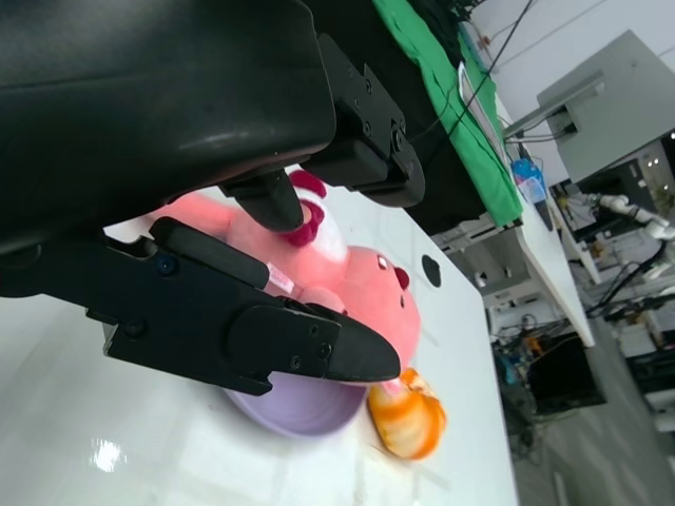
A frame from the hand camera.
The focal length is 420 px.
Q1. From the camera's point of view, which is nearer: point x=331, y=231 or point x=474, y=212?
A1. Point x=331, y=231

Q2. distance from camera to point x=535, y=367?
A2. Around 3.0 meters

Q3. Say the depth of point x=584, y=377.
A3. Around 2.7 meters

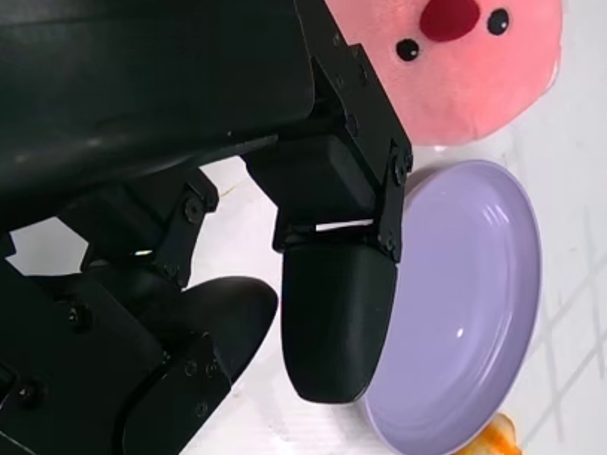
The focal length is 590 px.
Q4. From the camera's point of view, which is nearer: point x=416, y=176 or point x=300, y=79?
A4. Point x=300, y=79

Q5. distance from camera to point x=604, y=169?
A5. Around 0.5 meters

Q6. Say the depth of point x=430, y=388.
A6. Around 0.4 meters

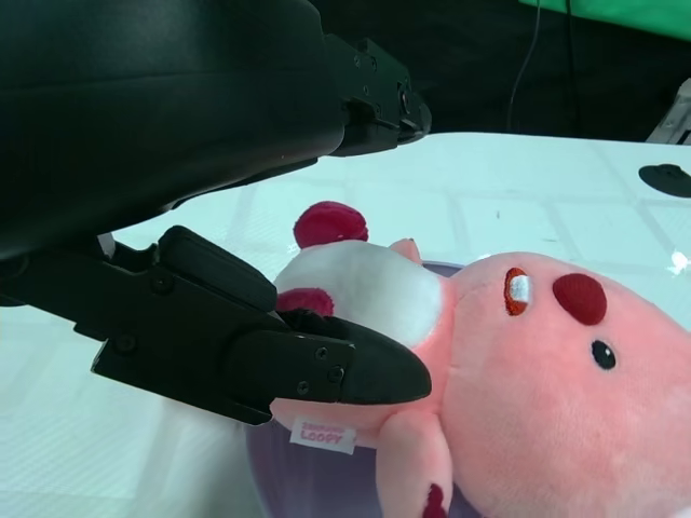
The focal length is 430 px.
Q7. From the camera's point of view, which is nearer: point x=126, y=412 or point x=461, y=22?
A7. Point x=126, y=412

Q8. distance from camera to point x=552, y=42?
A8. Around 0.7 meters

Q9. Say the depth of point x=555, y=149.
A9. Around 0.5 meters

